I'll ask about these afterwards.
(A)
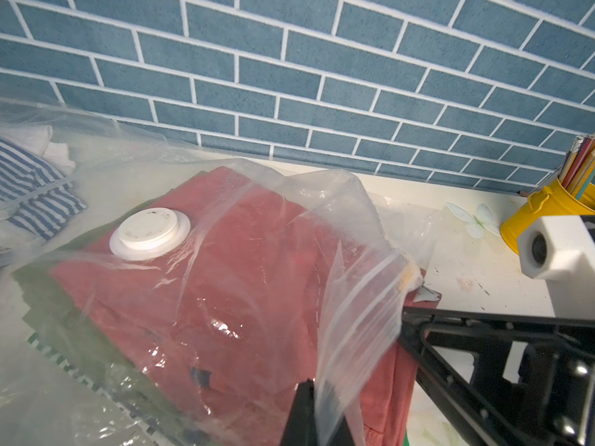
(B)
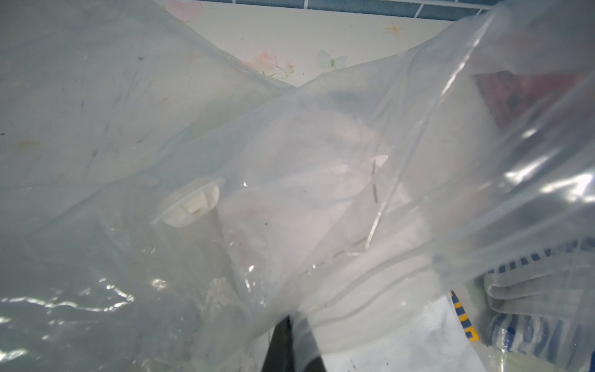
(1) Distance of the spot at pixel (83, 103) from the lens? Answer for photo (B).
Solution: Relative to the camera, the spot at pixel (83, 103) sits at a depth of 22.6 cm.
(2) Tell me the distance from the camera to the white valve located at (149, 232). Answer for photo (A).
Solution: The camera sees the white valve located at (149, 232) at a depth of 19.4 cm.
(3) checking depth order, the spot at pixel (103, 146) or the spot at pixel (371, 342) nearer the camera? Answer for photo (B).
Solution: The nearer to the camera, of the spot at pixel (103, 146) and the spot at pixel (371, 342), is the spot at pixel (371, 342).
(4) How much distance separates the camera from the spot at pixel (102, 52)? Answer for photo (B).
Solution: The estimated depth of the spot at pixel (102, 52) from the camera is 25.3 cm.
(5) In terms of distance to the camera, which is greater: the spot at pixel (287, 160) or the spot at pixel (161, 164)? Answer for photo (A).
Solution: Out of the spot at pixel (287, 160) and the spot at pixel (161, 164), the one further from the camera is the spot at pixel (287, 160).
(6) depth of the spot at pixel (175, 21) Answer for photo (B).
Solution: The distance between the camera and the spot at pixel (175, 21) comes out to 28.9 cm.
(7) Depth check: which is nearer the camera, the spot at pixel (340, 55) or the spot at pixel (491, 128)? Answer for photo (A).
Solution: Of the spot at pixel (340, 55) and the spot at pixel (491, 128), the camera is closer to the spot at pixel (340, 55).
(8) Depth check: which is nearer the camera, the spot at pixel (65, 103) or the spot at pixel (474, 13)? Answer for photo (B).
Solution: Between the spot at pixel (65, 103) and the spot at pixel (474, 13), the one that comes first in depth is the spot at pixel (65, 103).
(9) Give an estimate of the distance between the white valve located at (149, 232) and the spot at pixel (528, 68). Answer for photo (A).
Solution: Going straight from the white valve located at (149, 232) to the spot at pixel (528, 68) covers 55.4 cm.
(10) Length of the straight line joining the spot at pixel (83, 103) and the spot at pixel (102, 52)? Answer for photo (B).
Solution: Straight-line distance, the spot at pixel (83, 103) to the spot at pixel (102, 52): 7.4 cm.
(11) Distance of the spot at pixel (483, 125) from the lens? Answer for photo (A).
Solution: In camera coordinates, the spot at pixel (483, 125) has a depth of 44.7 cm.
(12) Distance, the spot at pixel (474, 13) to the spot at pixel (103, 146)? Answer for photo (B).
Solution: Between the spot at pixel (474, 13) and the spot at pixel (103, 146), the distance is 63.7 cm.
